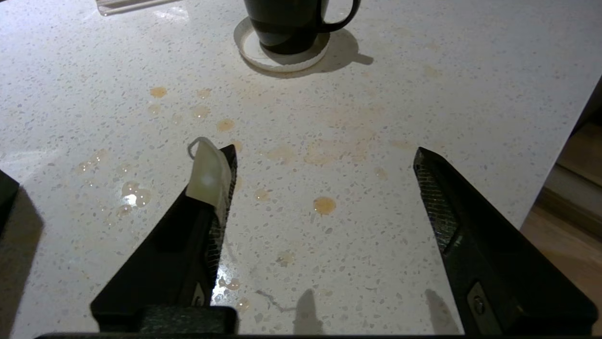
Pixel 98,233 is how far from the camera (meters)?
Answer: 0.22 m
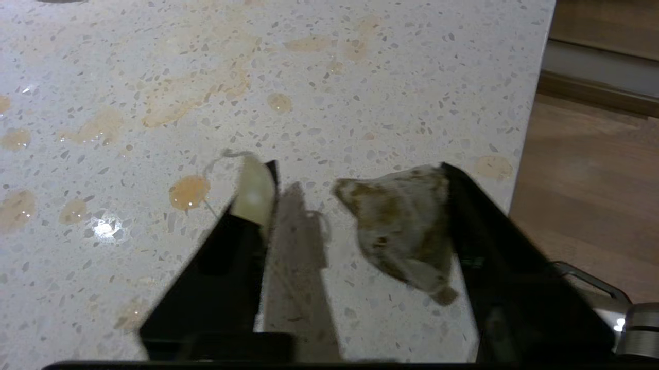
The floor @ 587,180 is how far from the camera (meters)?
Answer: 0.99 m
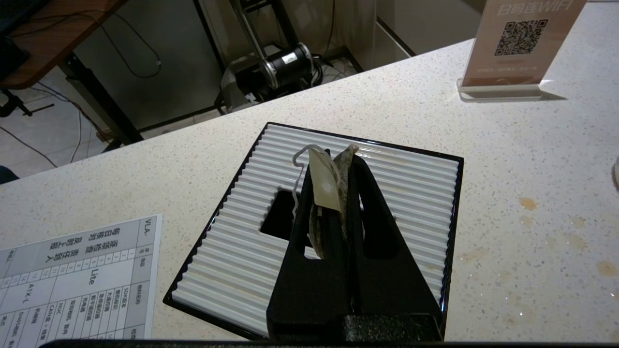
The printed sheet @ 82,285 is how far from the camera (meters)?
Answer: 0.32 m
